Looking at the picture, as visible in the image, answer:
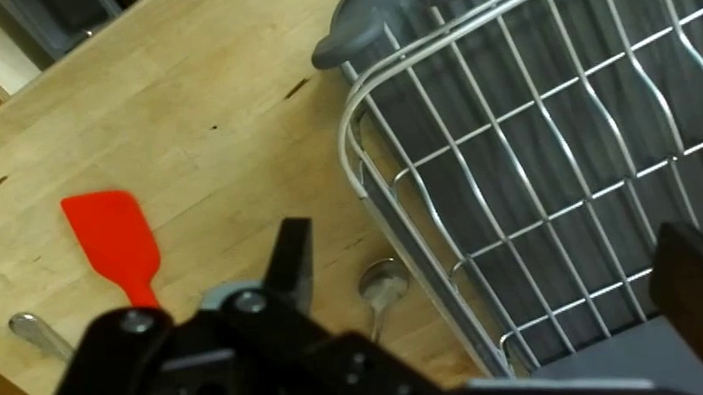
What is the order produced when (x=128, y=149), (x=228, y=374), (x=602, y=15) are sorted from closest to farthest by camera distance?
1. (x=228, y=374)
2. (x=602, y=15)
3. (x=128, y=149)

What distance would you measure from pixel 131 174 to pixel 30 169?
7.2cm

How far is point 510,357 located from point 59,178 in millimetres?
376

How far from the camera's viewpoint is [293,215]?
19.69 inches

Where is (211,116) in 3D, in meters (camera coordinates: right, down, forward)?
(-0.100, -0.058, 0.454)

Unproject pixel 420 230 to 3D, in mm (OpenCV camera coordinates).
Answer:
(50, 24, 459)

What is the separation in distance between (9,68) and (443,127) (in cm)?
39.4

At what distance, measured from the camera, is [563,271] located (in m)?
0.479

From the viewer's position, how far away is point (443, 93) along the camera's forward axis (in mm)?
398

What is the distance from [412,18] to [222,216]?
22.5 cm

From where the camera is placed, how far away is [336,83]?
446 mm

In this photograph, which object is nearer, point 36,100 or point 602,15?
point 602,15

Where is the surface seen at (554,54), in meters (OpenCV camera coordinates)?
(0.125, -0.089, 0.387)

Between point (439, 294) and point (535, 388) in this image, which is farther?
point (439, 294)

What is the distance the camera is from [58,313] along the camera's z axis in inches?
21.37

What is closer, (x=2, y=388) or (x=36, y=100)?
(x=36, y=100)

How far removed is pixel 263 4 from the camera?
1.359ft

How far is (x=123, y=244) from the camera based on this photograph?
0.504 m

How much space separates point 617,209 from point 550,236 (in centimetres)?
5.0

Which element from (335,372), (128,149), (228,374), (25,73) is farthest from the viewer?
(25,73)

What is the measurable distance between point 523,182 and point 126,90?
281 mm

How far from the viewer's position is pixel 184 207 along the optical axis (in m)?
0.493

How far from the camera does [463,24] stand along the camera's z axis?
0.343 meters
